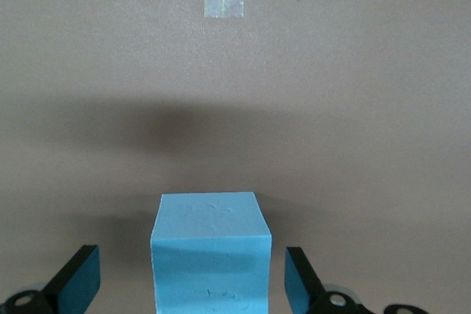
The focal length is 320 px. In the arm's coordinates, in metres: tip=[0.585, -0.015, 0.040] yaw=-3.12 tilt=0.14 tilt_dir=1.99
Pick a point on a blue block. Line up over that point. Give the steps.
Blue block: at (211, 239)
Spot straight below the gripper: (193, 252)
Offset right in the picture ≈ 0.009 m
Offset up in the picture ≈ 0.014 m
Picture right, in the arm's axes = (cos(yaw), sin(yaw)) = (cos(-3.12), sin(-3.12)) = (-1.000, -0.022)
Picture up, in the arm's axes = (-sin(yaw), cos(yaw)) = (0.022, -1.000)
Move = offset right × picture right + offset up × picture up = 0.009 × (-1.000, -0.022) + 0.014 × (0.022, -1.000) = (-0.009, -0.014) m
New position = tip + move = (0.585, -0.015) + (-0.009, -0.014) = (0.576, -0.029) m
Distance to move = √((-0.009)² + (-0.014)²) = 0.017 m
Lined up already (within 0.02 m)? 0.017 < 0.02, so yes
